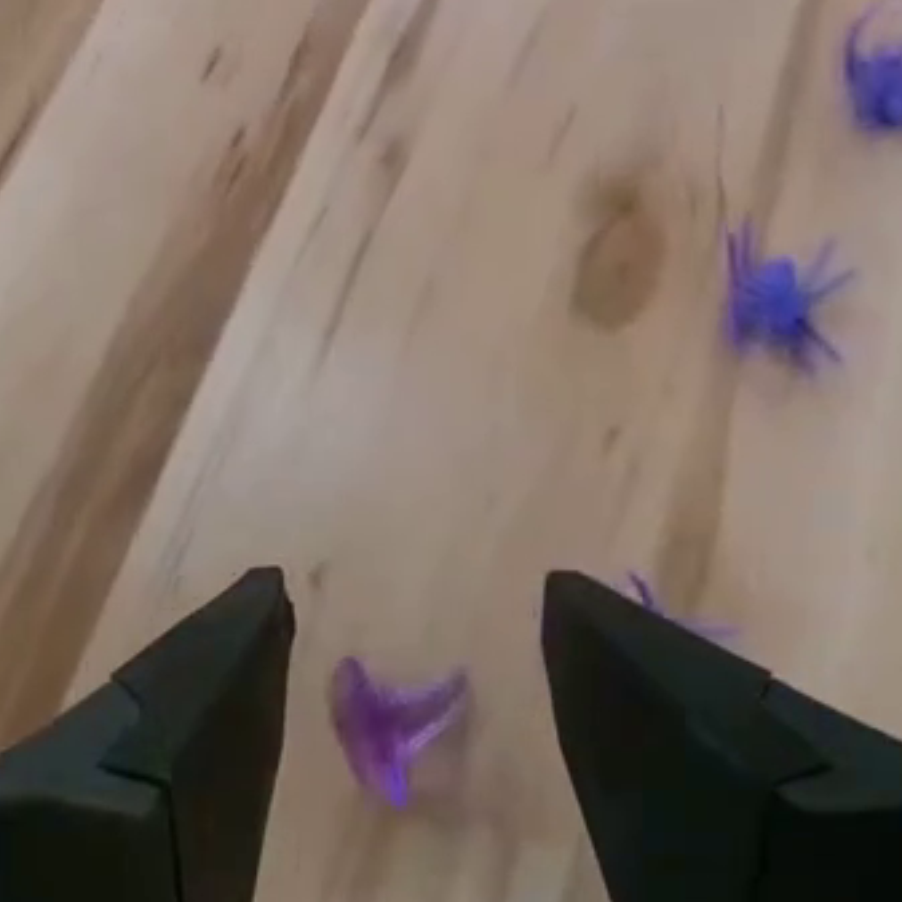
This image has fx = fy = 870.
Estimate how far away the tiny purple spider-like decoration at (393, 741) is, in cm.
13.9
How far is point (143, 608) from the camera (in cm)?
13.7
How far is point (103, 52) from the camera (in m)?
0.154
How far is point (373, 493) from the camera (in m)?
0.149
